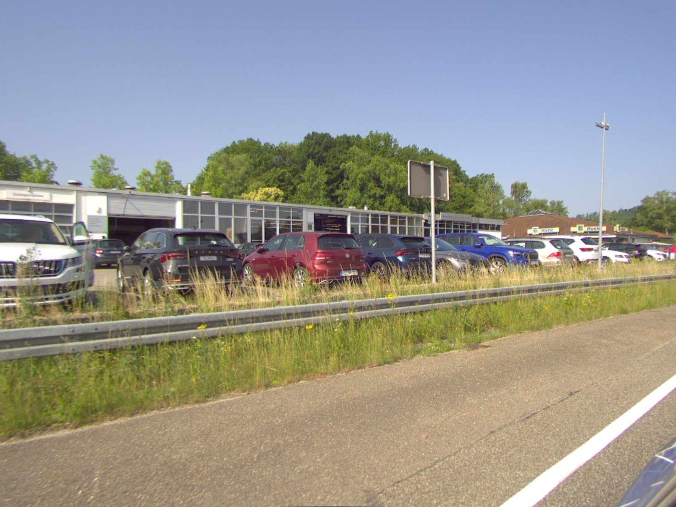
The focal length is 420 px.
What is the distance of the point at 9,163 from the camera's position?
6627cm

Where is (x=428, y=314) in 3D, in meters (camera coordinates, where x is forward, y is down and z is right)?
(7.69, 1.07, 1.65)

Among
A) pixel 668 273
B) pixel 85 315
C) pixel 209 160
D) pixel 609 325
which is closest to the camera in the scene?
pixel 85 315

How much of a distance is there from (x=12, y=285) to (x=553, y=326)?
31.2 ft

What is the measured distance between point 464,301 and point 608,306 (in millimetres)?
5350

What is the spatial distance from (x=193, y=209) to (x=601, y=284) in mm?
28648

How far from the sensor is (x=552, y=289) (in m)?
10.7

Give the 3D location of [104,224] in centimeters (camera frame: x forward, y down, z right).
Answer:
(3146, -209, -1765)

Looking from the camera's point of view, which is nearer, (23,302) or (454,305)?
(23,302)

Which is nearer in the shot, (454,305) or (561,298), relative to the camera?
(454,305)

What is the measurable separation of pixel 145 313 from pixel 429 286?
17.4 ft

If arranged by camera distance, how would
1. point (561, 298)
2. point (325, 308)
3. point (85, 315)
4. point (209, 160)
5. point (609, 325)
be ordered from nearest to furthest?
point (85, 315)
point (325, 308)
point (609, 325)
point (561, 298)
point (209, 160)

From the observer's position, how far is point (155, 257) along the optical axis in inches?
313

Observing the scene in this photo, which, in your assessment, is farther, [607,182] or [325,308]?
[607,182]

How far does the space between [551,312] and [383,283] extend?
4416 millimetres

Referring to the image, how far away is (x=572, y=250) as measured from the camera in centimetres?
1636

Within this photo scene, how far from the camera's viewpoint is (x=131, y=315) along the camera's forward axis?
5027 mm

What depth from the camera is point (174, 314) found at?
5.84 meters

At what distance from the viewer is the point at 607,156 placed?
16.3 meters

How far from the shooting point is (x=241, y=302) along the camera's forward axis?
249 inches

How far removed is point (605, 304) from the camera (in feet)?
36.0

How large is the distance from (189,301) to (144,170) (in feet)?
218

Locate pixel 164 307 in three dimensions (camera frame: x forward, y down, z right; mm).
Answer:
(6198, 768, -2575)
